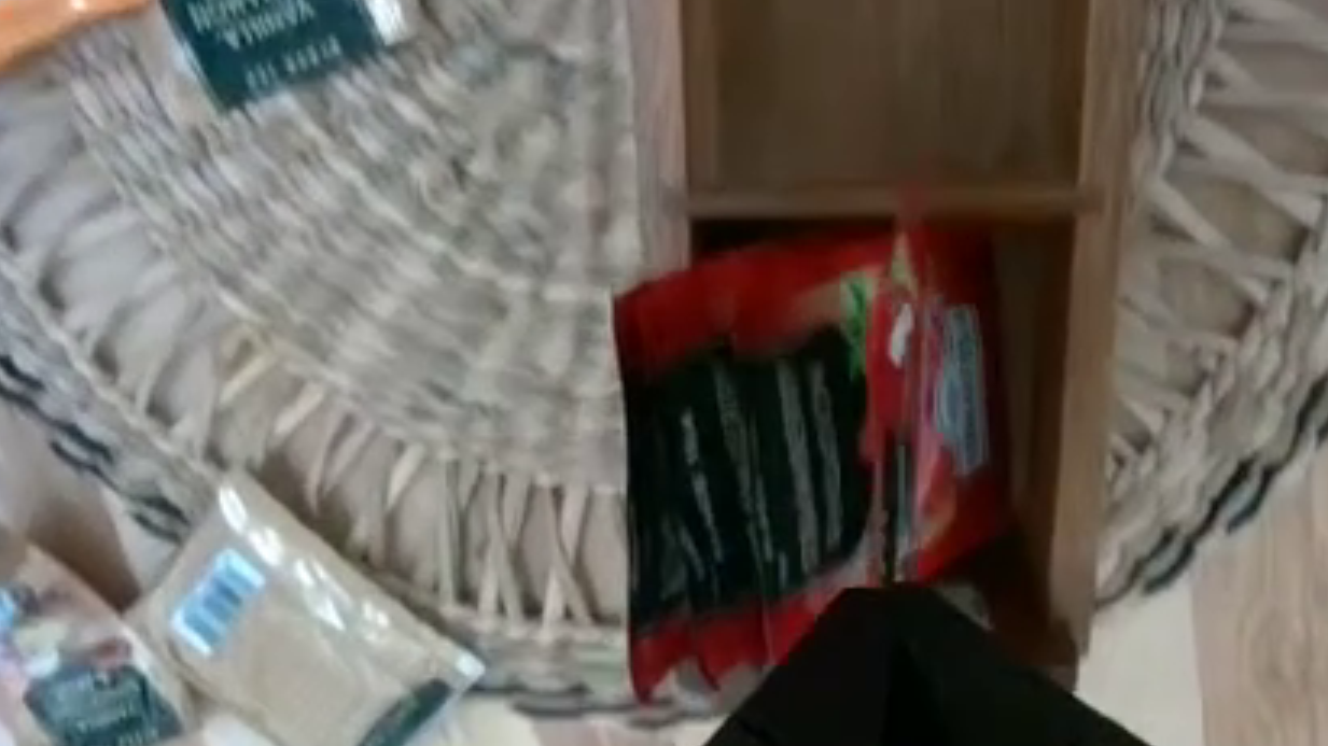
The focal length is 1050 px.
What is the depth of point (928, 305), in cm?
18.0
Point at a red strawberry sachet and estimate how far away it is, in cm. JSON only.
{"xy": [806, 350], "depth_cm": 16.8}
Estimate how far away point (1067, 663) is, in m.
0.186
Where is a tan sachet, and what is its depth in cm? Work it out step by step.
Pixel: (305, 650)
Endpoints: (182, 551), (416, 734)
Size in pixels = sqrt((416 - 182)^2 + (734 - 551)^2) = 297 px
Real size: about 7.3 cm
Depth = focal length * real size / size in pixels = 1050 * 7.3 / 297 = 25.8 cm
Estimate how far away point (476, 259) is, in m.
0.231
